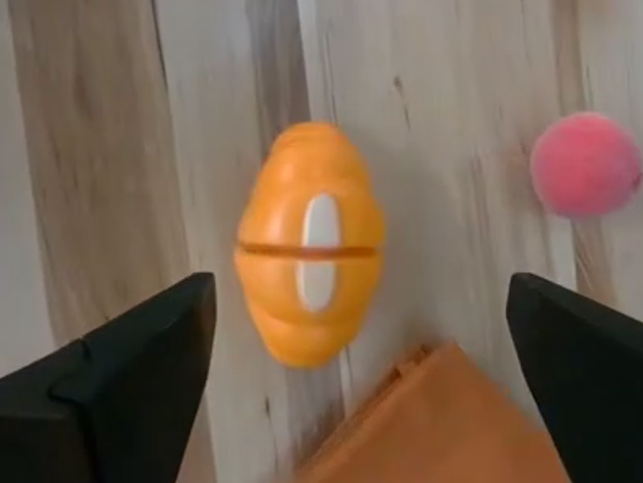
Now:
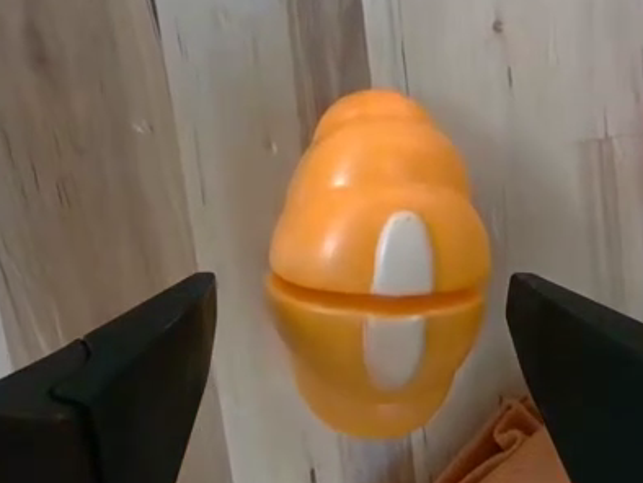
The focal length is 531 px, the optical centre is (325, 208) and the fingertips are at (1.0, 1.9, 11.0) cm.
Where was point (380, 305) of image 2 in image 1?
[307, 255]
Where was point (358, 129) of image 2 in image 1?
[297, 146]
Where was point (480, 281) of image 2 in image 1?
[378, 244]
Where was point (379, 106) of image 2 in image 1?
[313, 131]
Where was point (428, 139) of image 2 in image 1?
[342, 150]
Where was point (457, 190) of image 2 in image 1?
[360, 182]
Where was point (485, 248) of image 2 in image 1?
[381, 222]
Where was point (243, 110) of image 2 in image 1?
[222, 138]
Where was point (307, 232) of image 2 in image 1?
[260, 212]
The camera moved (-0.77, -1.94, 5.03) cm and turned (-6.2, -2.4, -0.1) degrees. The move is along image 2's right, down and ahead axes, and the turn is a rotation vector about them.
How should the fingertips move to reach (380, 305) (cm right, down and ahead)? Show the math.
Match in image 1: (307, 255)
Lens distortion: small
Corrected for the turn = (307, 255) rotated by (6.2, 2.4, 0.1) degrees = (329, 197)
Shift in y = 197 - 305 = -108 px
Pixels from centre = 197 - 208 = -11 px
Depth = (focal length * move down - pixels from centre * move ahead) / shift = (531 * (-1.94) - (-11) * 5.03) / (-108) = (-1030.14 - (-55.33)) / (-108) = -974.81 / (-108) = 9.0 cm
Right of the camera = (x - centre x) * depth / focal length = (380 - 325) * 9.0 / 531 = 0.9 cm
Down from the camera = (y - centre y) * depth / focal length = (305 - 208) * 9.0 / 531 = 1.6 cm
Offset = (right, down, depth) - fingertips = (0.9, 1.6, 9.0) - (1.0, 1.9, 11.0) = (-0.1, -0.3, -2.0) cm
If I closed now, would that point be between the fingertips? yes
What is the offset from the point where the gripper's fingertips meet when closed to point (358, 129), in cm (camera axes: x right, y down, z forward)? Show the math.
Match in image 1: (297, 146)
Lens distortion: small
Corrected for the turn = (297, 146) rotated by (6.2, 2.4, 0.1) degrees = (319, 87)
Shift in y = 87 - 129 = -42 px
Pixels from centre = 87 - 208 = -121 px
Depth = (focal length * move down - pixels from centre * move ahead) / shift = (531 * (-1.94) - (-121) * 5.03) / (-42) = (-1030.14 - (-608.63)) / (-42) = -421.51 / (-42) = 10.0 cm
Right of the camera = (x - centre x) * depth / focal length = (358 - 325) * 10.0 / 531 = 0.6 cm
Down from the camera = (y - centre y) * depth / focal length = (129 - 208) * 10.0 / 531 = -1.5 cm
Offset = (right, down, depth) - fingertips = (0.6, -1.5, 10.0) - (1.0, 1.9, 11.0) = (-0.4, -3.4, -1.0) cm
If I closed now, would that point be between the fingertips? no
